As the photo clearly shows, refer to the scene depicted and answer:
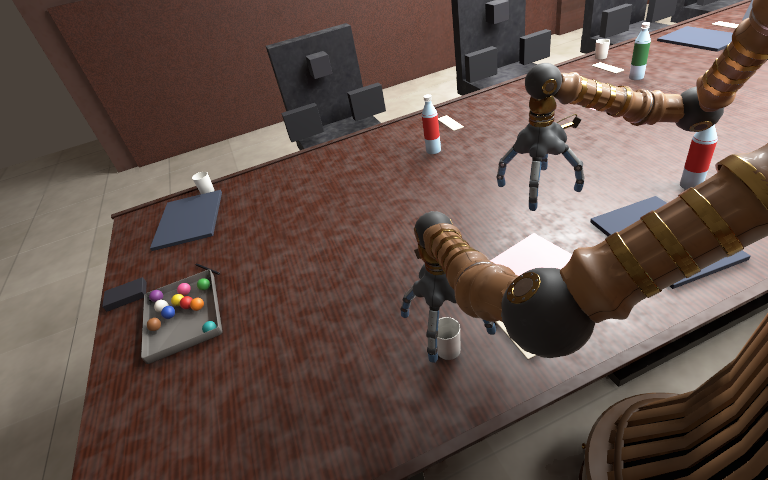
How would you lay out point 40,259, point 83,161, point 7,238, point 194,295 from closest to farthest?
point 194,295 → point 40,259 → point 7,238 → point 83,161

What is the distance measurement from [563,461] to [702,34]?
2.535 meters

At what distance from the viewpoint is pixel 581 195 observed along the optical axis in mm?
1676

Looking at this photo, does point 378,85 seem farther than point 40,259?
No

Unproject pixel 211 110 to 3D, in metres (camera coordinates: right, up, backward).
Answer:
(-1.697, 1.274, -4.432)

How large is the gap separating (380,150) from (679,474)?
5.533 feet

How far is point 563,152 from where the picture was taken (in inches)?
44.64

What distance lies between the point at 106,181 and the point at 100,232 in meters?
0.985

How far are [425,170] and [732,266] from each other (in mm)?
1150

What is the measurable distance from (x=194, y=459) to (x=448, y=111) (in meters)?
1.995

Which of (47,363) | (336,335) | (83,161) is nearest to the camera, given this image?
(336,335)

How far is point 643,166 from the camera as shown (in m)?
1.751

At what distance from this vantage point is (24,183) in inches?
182.98

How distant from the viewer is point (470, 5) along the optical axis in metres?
3.051

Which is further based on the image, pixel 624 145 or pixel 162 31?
pixel 162 31

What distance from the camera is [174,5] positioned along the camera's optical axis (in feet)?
12.693

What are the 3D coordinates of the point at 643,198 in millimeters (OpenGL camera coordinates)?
(923, 148, -1602)

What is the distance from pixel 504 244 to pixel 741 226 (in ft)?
3.649

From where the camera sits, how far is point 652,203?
1.545 meters

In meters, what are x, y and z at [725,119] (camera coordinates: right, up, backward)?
(1.450, 0.512, -1.912)

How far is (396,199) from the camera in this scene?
6.121 ft

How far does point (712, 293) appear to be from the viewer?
1.239 metres

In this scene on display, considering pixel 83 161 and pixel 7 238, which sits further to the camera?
pixel 83 161
